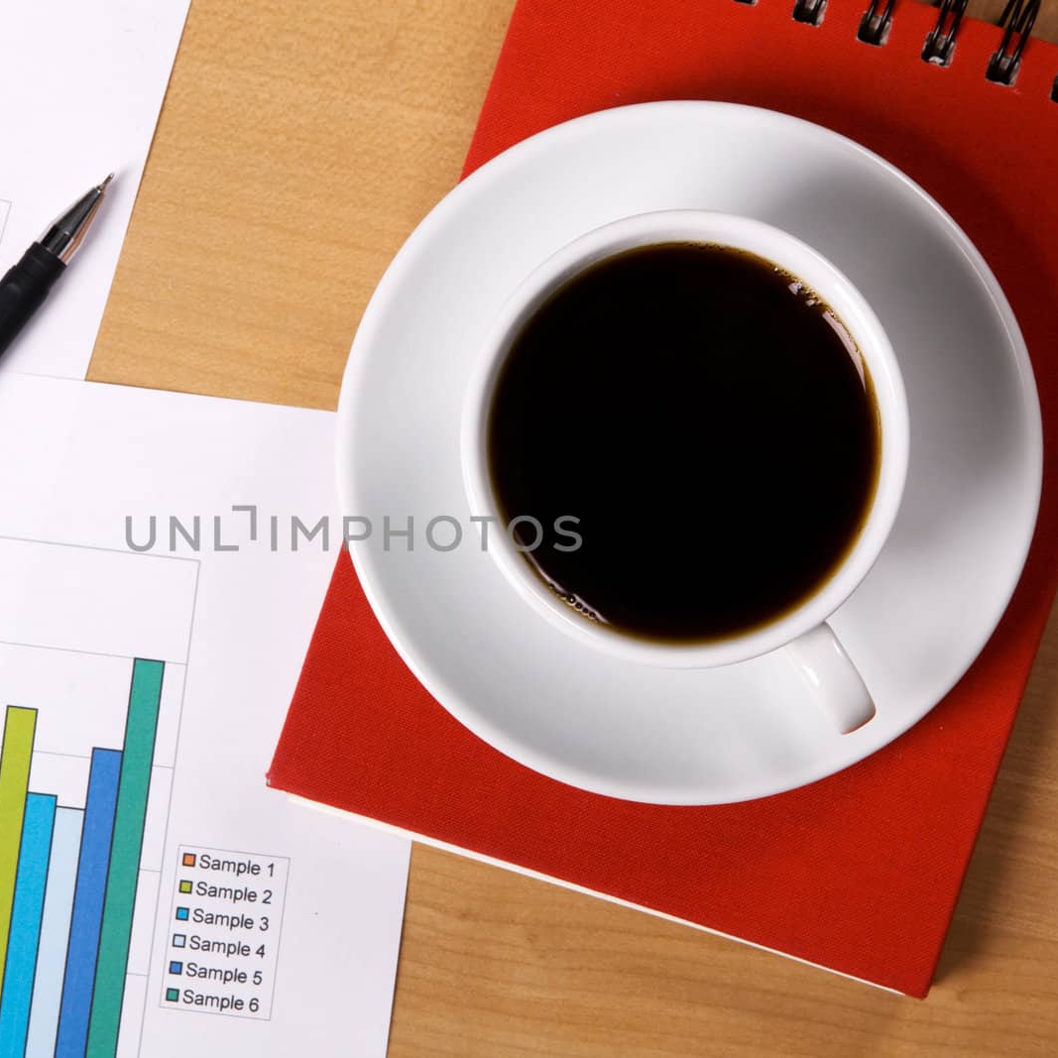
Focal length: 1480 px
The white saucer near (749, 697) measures 128mm across.
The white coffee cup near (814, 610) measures 75mm across.
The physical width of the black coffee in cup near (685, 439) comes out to 72mm.
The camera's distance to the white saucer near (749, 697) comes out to 273mm.
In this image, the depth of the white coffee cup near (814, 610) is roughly 243mm.
